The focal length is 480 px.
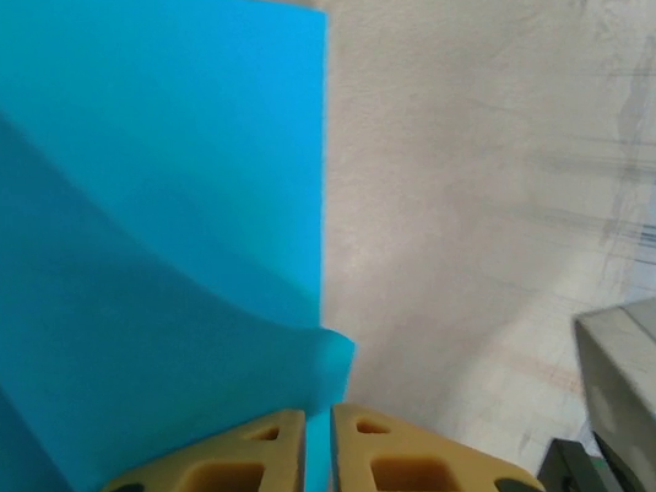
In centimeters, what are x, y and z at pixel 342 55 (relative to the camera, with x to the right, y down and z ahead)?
(0.3, -3.8, 9.5)

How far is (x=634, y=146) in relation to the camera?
374 mm

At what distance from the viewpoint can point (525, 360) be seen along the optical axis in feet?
0.864

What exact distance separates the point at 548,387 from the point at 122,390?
1.097 ft

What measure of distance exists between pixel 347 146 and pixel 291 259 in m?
0.032

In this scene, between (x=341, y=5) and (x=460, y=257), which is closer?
(x=341, y=5)

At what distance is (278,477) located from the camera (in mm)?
65

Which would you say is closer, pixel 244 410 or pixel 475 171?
pixel 244 410

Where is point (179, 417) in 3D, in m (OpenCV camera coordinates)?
(-0.023, 0.026, 0.072)

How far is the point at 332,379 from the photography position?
0.101 meters

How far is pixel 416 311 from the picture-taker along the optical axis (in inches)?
5.74

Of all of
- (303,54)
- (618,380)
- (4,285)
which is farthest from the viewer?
(618,380)

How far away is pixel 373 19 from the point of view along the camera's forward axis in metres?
0.100

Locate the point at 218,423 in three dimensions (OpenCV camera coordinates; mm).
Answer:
(-18, 30, 79)

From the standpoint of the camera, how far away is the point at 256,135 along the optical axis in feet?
0.239

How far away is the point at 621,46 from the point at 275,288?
0.912 feet

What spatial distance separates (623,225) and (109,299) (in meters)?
0.462

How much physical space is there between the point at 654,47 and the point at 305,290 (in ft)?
1.224

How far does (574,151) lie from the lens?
9.56 inches

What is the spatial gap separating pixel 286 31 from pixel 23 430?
65 mm

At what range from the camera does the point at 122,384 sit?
0.064 metres

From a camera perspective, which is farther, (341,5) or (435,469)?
(341,5)

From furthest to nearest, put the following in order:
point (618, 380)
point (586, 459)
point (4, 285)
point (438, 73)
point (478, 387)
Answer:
point (478, 387)
point (586, 459)
point (438, 73)
point (618, 380)
point (4, 285)
